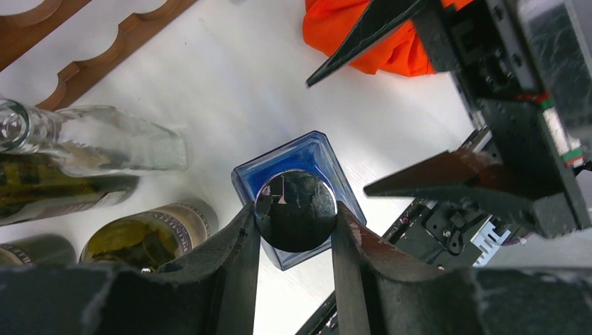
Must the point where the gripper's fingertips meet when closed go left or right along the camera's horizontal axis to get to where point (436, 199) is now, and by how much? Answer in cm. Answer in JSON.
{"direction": "right", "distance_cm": 8.4}

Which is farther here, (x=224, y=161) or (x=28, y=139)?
(x=224, y=161)

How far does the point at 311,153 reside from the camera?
0.516 feet

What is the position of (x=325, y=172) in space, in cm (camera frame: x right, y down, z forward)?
(1.3, 0.2, 15.6)

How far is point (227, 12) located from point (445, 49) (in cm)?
35.6

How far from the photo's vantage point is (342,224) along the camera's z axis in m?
0.110

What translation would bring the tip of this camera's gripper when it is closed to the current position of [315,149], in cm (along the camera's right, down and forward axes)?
(0.9, -2.8, 0.9)

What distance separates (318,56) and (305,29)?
1.78 inches

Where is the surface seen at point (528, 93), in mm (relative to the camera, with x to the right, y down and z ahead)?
(93, -30, 122)

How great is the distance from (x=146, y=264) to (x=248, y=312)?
5.88 inches

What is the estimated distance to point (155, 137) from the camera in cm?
30.5

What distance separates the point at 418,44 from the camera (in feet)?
1.370

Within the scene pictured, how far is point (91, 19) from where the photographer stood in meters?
0.411

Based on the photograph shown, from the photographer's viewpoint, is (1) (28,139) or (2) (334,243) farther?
(1) (28,139)

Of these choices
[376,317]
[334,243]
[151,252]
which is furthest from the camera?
[151,252]

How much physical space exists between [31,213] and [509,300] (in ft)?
1.077

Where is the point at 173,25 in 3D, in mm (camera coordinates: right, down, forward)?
(-179, -201, 420)

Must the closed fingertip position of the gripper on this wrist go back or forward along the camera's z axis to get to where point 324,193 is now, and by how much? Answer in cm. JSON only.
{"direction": "back", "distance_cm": 2.7}

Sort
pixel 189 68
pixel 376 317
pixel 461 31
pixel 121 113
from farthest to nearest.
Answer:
pixel 189 68
pixel 121 113
pixel 461 31
pixel 376 317

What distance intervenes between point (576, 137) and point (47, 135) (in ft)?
0.864

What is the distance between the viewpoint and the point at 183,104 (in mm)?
420

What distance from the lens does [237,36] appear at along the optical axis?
0.427m

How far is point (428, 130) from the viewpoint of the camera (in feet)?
1.471

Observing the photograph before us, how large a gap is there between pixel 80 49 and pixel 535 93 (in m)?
0.508

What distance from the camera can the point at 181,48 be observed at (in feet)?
1.381

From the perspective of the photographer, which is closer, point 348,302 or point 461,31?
point 348,302

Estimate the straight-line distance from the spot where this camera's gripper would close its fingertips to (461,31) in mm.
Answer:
121
